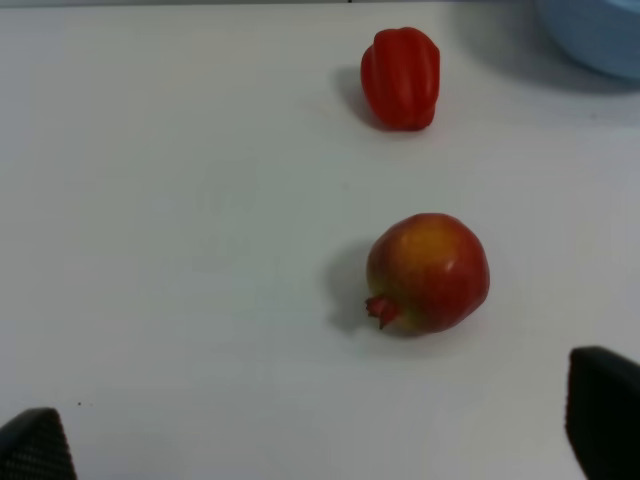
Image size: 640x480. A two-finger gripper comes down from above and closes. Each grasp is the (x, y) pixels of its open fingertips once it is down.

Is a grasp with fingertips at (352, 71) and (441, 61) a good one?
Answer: Yes

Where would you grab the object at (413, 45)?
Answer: [[353, 83], [452, 69]]

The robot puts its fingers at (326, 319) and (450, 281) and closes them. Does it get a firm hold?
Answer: No

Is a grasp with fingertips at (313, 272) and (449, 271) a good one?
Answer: No

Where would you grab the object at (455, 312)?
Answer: [[359, 257], [496, 288]]

